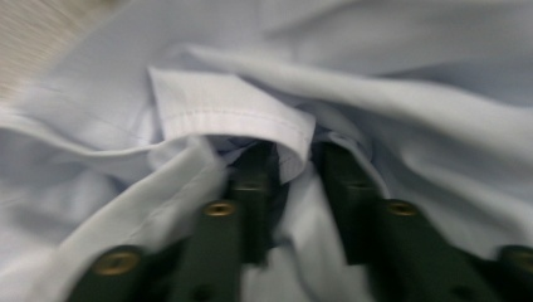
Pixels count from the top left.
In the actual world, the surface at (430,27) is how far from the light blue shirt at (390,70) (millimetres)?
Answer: 16 millimetres
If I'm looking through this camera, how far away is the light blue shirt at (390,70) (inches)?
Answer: 3.5 inches
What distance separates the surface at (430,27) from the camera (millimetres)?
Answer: 80 millimetres
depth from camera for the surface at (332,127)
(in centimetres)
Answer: 10.8 centimetres
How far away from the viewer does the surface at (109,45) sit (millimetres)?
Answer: 98 millimetres
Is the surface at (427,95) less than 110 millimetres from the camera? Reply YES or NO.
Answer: YES
